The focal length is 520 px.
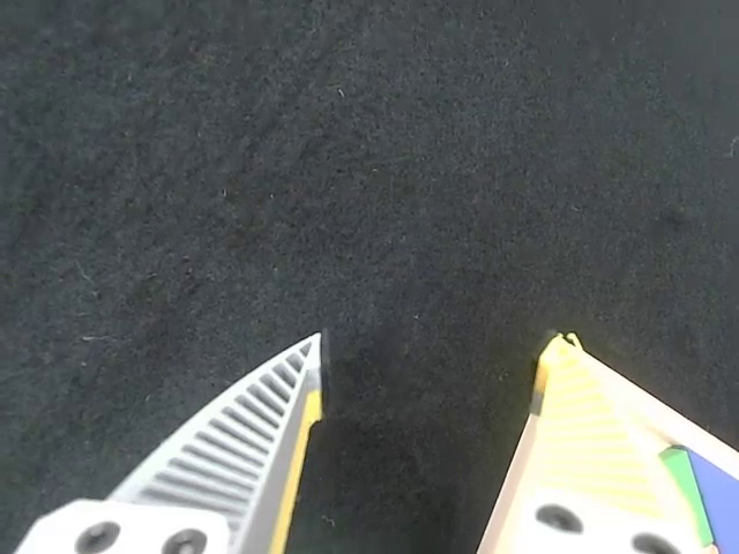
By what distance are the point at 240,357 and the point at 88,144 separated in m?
0.080

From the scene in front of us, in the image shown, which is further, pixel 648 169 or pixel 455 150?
pixel 648 169

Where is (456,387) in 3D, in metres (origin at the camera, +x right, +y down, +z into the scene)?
(0.035, 0.041, 0.185)

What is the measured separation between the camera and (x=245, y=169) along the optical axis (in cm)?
17.6

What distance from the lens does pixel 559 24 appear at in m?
0.233

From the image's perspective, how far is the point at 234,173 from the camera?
17.4cm

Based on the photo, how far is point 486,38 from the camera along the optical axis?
21.8 centimetres

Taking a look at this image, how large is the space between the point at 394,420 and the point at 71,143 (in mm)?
134

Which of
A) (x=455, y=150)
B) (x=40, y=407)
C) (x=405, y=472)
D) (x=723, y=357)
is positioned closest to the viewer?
(x=40, y=407)

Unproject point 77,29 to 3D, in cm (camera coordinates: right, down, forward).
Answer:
(-8.9, -7.6, 16.7)

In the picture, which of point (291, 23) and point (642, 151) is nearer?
point (291, 23)

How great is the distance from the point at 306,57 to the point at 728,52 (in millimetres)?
223

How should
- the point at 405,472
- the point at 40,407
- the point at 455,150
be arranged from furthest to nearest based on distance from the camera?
the point at 455,150 > the point at 405,472 > the point at 40,407

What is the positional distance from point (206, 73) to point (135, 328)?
0.287ft

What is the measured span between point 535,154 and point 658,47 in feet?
0.321

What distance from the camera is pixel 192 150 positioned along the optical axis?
17.1cm

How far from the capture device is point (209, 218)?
6.65 inches

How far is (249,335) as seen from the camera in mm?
166

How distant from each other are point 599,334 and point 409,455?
9.3 cm

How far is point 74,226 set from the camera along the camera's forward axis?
0.156 m

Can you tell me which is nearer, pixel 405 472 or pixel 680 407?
pixel 405 472

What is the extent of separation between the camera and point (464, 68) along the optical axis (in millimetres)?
212

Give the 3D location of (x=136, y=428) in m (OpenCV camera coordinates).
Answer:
(-0.063, 0.046, 0.152)
